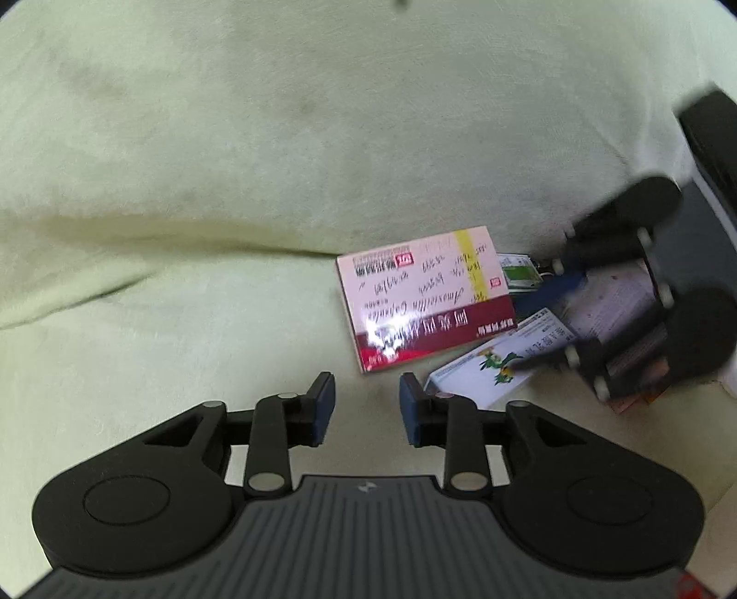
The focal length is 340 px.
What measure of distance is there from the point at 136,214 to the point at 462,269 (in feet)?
0.850

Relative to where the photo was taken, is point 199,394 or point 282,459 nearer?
point 282,459

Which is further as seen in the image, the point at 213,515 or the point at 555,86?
the point at 555,86

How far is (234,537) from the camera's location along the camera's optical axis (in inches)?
1.70

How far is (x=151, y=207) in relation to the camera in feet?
0.763

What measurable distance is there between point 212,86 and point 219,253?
154 millimetres

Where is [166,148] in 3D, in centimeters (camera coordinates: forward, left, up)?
(19.6, 14.3, 10.8)

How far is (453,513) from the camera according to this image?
51mm

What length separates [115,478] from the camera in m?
0.049

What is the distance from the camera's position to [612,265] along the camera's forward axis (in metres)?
0.180

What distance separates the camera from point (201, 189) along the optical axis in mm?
230

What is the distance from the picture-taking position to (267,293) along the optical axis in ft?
0.860

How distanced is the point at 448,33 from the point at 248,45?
0.123m

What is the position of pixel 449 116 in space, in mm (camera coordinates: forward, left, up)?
(204, -53, 124)

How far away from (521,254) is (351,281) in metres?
0.171

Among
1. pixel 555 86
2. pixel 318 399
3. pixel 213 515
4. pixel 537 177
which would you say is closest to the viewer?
pixel 213 515

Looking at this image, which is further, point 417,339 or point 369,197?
point 369,197

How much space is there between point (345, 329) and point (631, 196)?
212 mm

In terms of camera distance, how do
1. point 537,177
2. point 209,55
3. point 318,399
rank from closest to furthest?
1. point 318,399
2. point 209,55
3. point 537,177

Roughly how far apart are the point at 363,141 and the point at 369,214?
0.206 ft

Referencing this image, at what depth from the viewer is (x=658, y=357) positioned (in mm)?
120

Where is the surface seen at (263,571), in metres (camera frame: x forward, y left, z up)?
(0.037, 0.015, -0.039)

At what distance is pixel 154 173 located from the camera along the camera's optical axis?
8.13 inches
